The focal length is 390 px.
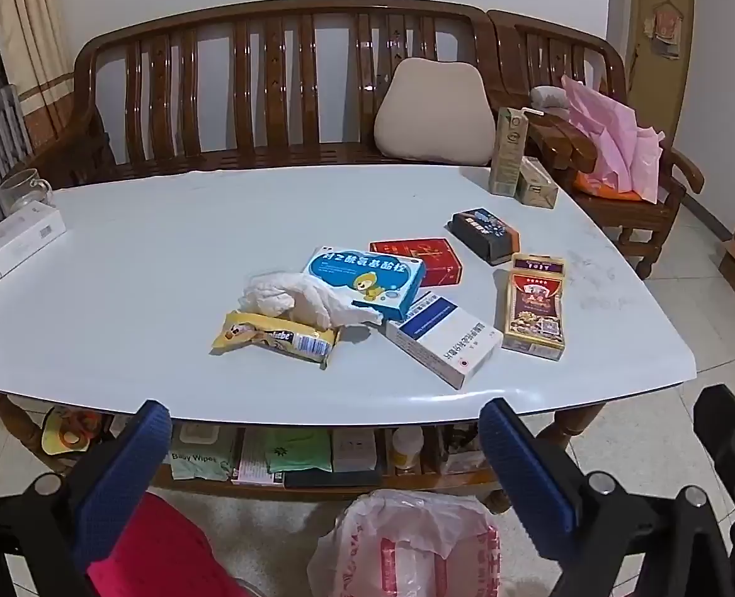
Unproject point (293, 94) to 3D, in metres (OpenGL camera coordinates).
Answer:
(-0.256, 0.755, -1.271)

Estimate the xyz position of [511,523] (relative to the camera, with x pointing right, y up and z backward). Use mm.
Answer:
(306, -454, -656)

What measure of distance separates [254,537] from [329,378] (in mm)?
530

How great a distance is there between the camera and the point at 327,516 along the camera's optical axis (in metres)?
0.663

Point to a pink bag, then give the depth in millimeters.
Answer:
(617, 135), 973 millimeters

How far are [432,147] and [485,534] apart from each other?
1.099 meters

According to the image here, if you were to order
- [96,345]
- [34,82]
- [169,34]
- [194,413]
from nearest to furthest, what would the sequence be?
[194,413], [96,345], [34,82], [169,34]

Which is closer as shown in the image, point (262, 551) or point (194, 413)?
point (194, 413)

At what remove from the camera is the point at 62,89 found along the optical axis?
968mm

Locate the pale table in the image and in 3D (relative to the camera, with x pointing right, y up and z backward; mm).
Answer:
(138, 261), at (-275, 45, -408)

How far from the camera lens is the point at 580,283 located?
1.333 feet

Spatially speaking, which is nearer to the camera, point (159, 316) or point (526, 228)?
point (159, 316)

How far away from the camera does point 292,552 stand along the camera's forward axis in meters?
0.599

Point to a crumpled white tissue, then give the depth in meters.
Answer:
(302,299), 0.287 meters

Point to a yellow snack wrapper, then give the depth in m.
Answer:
(277,340), 0.302 m

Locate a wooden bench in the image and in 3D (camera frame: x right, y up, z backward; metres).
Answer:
[264,79], at (-0.360, 0.815, -1.230)

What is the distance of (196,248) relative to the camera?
0.430 m

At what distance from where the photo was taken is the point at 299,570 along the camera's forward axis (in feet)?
1.883

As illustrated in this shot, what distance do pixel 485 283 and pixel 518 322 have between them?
8.1 cm

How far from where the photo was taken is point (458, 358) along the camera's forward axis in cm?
29.4

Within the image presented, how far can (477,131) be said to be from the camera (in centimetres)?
114.4

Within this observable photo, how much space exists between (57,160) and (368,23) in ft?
4.029
